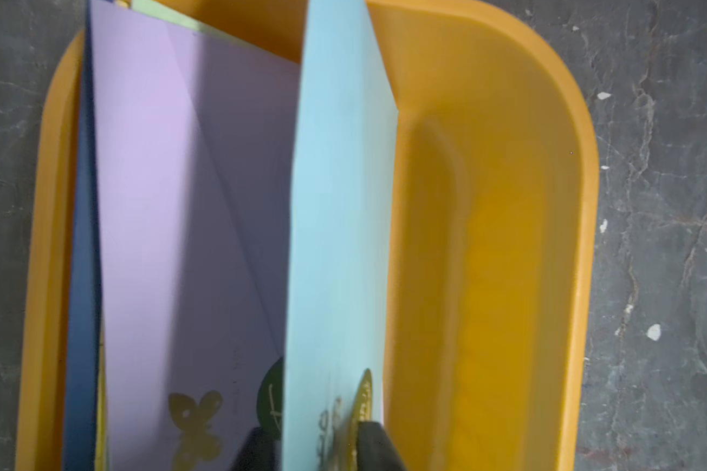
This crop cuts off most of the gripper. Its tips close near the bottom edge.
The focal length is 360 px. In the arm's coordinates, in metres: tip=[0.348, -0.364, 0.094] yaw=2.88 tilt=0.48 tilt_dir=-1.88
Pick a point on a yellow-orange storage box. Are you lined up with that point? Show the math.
Yellow-orange storage box: pixel (498, 213)
Going straight down, the gripper lands at: (310, 358)
Error right in the image ≈ 0.072 m
Error up in the image ≈ 0.062 m
Image right, in the arm's axes = (cos(yaw), sin(yaw)) = (cos(2.88), sin(2.88)) = (-0.966, 0.259)
Image up, in the arm's axes = (-sin(yaw), cos(yaw)) = (-0.259, -0.966)
Move = error right × image right + error up × image up = 0.072 × (-0.966, 0.259) + 0.062 × (-0.259, -0.966) = (-0.086, -0.041) m
Target = tip + move = (0.348, -0.364) + (-0.086, -0.041) = (0.262, -0.405) m
Distance to move = √((-0.086)² + (-0.041)²) = 0.095 m
Lined up (within 0.02 m)? 0.095 ≥ 0.02, so no
